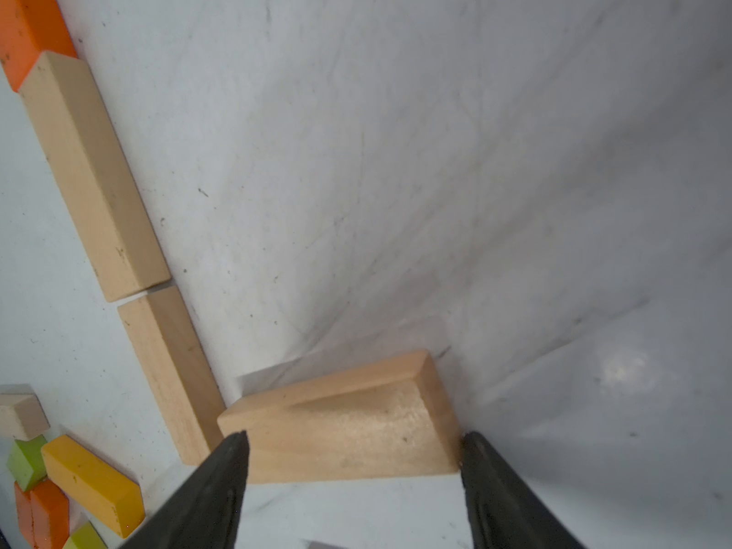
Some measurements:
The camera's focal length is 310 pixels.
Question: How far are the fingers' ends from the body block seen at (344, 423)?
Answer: 0.8cm

